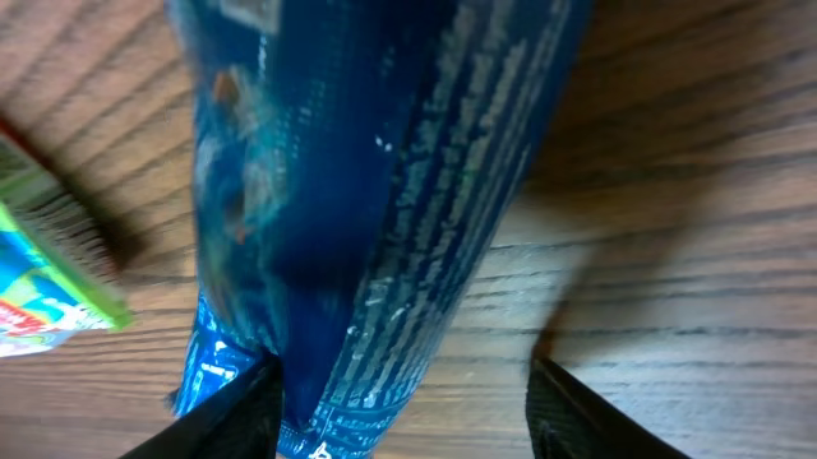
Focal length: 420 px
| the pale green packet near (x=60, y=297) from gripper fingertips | 84 mm |
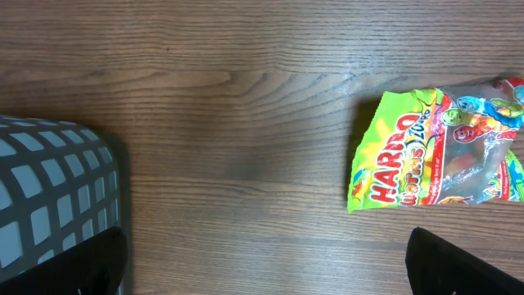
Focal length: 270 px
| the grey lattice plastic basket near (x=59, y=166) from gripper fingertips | 186 mm |
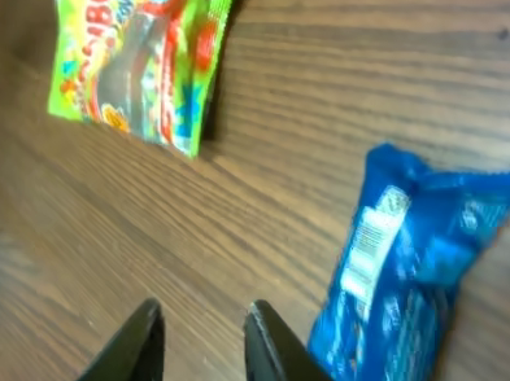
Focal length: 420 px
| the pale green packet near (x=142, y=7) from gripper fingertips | 214 mm |
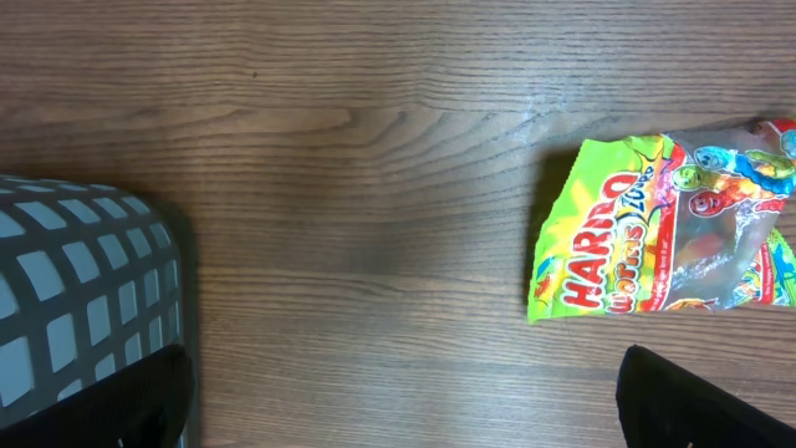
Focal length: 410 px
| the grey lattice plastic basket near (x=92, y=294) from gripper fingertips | 180 mm |
